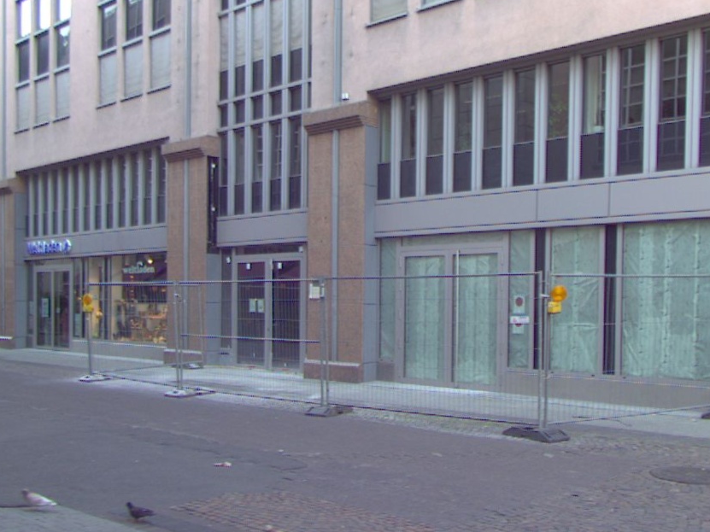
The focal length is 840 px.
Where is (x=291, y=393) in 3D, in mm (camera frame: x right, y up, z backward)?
(-1086, -2072, -14123)

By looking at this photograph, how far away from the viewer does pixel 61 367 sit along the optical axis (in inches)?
737

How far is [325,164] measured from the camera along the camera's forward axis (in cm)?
1772

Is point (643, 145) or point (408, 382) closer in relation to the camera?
point (643, 145)

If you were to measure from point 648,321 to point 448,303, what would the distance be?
12.7 feet

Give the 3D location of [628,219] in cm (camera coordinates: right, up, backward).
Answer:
(440, 70, -1384)

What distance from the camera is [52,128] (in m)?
25.8

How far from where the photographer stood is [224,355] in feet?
67.3

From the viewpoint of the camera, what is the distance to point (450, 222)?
16.0 meters

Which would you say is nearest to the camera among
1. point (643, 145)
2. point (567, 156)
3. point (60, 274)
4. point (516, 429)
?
point (516, 429)

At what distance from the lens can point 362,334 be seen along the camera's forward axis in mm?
17280

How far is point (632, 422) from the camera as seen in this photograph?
11.1 metres

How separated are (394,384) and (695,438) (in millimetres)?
6520

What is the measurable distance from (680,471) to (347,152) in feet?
34.8

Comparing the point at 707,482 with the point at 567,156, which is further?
the point at 567,156

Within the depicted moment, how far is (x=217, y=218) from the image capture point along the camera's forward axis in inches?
813

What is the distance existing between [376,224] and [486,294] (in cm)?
282

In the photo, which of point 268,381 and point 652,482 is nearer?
point 652,482

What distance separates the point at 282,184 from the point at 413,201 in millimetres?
3921

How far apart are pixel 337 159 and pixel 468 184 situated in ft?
10.1

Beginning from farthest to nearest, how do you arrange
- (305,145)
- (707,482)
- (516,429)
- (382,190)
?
(305,145) → (382,190) → (516,429) → (707,482)

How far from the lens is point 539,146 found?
48.9 feet

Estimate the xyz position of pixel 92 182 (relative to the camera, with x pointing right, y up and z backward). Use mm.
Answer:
(-7857, 2396, -25031)
